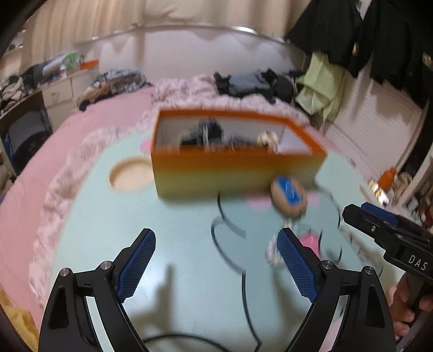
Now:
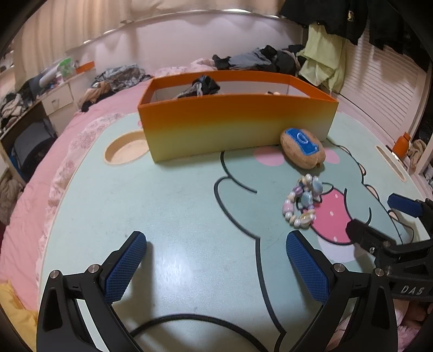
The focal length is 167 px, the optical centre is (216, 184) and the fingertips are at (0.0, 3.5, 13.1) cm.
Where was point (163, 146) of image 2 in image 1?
[168, 185]
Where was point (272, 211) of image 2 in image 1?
[256, 251]
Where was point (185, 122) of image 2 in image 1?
[190, 170]
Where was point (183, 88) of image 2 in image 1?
[189, 125]
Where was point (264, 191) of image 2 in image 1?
[252, 233]
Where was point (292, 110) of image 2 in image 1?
[284, 161]
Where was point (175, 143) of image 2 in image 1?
[179, 184]
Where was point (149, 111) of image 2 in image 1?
[160, 158]
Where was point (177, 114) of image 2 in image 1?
[184, 163]
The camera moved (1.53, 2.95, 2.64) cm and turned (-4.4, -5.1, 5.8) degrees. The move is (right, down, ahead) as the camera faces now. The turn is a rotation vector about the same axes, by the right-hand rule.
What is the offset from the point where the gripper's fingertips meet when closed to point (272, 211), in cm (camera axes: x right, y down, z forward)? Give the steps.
In image 1: (256, 251)
Lens distortion: too large to triangulate
Depth ≈ 13.0 cm
Right of the camera ≈ 4.5 cm
Down from the camera ≈ 2.2 cm
Offset = (right, down, depth) - fingertips = (4.5, 2.2, 13.0) - (0.0, 3.5, 13.1) = (4.5, -1.3, -0.1) cm
Is that point where the fingertips would close? maybe
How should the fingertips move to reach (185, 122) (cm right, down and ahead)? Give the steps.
In image 1: (190, 170)
Lens distortion: too large to triangulate
Depth ≈ 14.4 cm
Right of the camera ≈ -2.9 cm
Down from the camera ≈ -5.6 cm
Offset = (right, down, depth) - fingertips = (-2.9, -5.6, 14.4) - (0.0, 3.5, 13.1) = (-2.9, -9.1, 1.3) cm
Is that point where the fingertips would close? no
